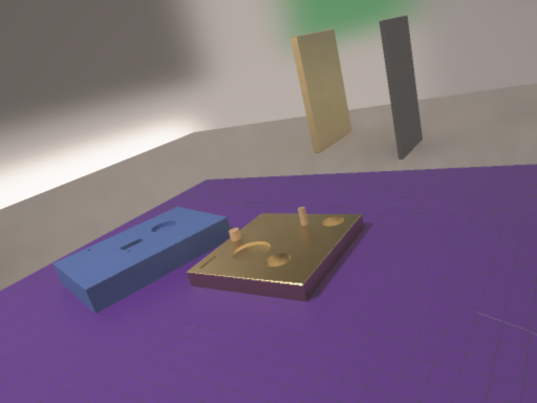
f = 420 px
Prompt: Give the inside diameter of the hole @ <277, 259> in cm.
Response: 2.6

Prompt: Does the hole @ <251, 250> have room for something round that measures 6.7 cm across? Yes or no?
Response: No.

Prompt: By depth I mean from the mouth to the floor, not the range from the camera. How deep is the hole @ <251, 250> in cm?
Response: 0.4

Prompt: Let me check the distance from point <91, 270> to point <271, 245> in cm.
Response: 20.1

